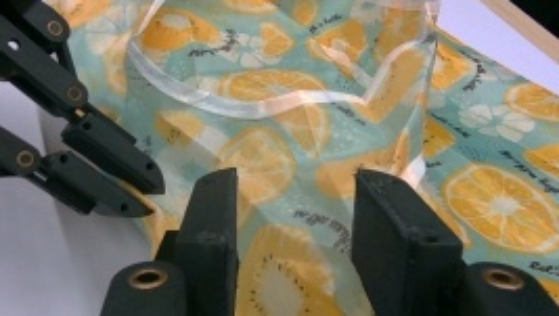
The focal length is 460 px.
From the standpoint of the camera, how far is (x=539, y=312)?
0.205ft

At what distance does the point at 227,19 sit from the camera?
248 mm

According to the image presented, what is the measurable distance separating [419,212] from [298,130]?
107mm

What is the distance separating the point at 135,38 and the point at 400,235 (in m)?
0.179

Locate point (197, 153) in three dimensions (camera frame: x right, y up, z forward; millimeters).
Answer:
(-34, 2, 190)

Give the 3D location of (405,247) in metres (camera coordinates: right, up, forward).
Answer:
(0.020, -0.015, 0.074)

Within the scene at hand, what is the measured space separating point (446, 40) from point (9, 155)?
298mm

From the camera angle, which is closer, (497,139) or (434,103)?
(497,139)

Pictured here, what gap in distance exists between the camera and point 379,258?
0.277 ft

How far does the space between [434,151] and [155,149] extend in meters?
0.135

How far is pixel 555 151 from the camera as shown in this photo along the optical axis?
24.5 cm

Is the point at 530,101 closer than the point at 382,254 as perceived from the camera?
No

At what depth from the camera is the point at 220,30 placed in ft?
0.797

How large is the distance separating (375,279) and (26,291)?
0.512 feet

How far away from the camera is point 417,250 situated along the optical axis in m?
0.073

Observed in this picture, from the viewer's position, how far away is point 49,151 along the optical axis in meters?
0.229

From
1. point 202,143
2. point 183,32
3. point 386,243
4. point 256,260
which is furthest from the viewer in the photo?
point 183,32

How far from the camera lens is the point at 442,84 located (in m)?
0.305

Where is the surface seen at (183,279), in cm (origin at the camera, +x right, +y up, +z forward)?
(-1.4, -1.8, 6.7)

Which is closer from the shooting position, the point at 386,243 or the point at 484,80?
the point at 386,243

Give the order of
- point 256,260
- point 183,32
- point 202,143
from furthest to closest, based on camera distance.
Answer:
1. point 183,32
2. point 202,143
3. point 256,260

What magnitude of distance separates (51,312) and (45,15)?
0.374 feet

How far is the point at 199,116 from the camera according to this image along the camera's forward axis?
0.643 feet
